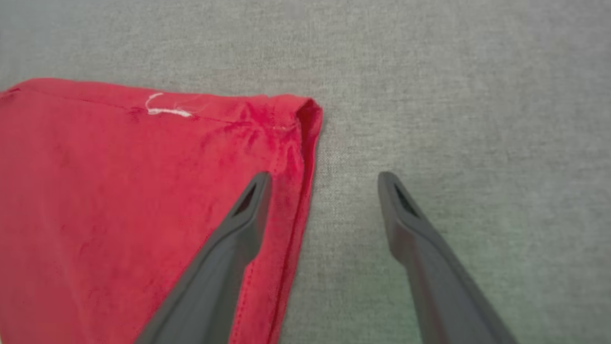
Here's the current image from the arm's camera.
Looking at this photo, what's the depth of pixel <215, 0>? Use a full sentence. The distance between the lens and pixel <215, 0> is 0.175m.
Looking at this photo, what's the depth of the hem seen at <298, 161>? Use a full sentence. The distance between the lens and the hem seen at <298, 161> is 0.125m.
Looking at this photo, what's the depth of pixel <282, 328>? Use a full sentence. The distance between the lens and pixel <282, 328> is 0.110m.
Looking at this photo, what's the depth of pixel <84, 237>? Use a full sentence. The distance between the lens and pixel <84, 237> is 0.140m.
Looking at this photo, what's the depth of pixel <345, 91>? Use a full sentence. The distance between the lens and pixel <345, 91> is 0.132m.
Looking at this photo, what's the depth of pixel <549, 275>? Use a full sentence. The distance between the lens and pixel <549, 275> is 0.096m.
